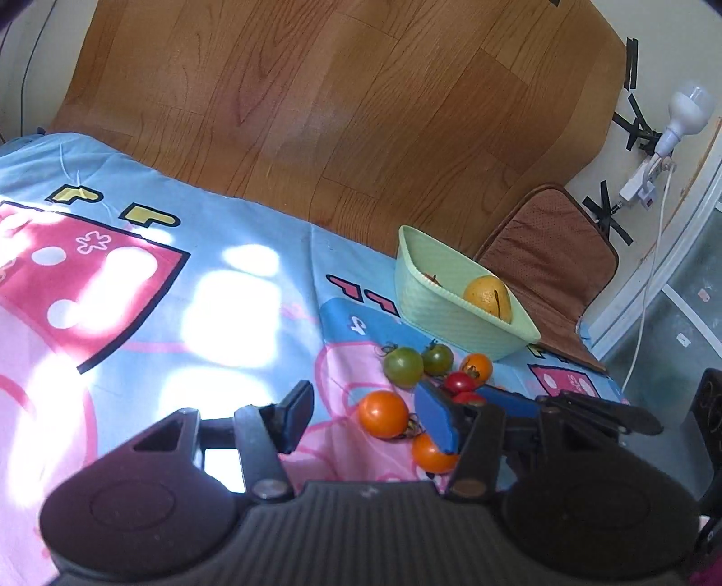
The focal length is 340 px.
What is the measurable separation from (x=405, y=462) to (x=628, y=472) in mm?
153

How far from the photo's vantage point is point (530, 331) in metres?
0.35

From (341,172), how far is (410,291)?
0.21 meters

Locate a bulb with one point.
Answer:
[676,121]

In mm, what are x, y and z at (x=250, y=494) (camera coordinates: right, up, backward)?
(-24, -37, -57)

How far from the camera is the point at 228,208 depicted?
324 mm

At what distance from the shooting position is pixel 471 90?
349 millimetres

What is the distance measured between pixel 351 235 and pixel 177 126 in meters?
0.28

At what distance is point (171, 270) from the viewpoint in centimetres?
21.2

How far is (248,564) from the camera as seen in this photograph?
0.04m

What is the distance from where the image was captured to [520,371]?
1.213ft

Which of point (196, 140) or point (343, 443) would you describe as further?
point (196, 140)

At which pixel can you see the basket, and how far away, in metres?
(433, 302), 0.302 metres

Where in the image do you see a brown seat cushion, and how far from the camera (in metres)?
(553, 256), 0.549 metres

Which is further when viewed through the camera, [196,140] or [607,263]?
[607,263]

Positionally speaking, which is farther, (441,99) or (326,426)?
(441,99)

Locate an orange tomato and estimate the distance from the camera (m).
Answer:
(384,414), 0.188 m

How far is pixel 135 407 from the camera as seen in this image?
5.04 inches

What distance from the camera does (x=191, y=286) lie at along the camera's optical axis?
0.696ft

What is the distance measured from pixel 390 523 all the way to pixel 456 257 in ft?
1.40

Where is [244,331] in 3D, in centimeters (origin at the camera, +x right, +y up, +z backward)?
(-8.2, -1.4, -20.7)
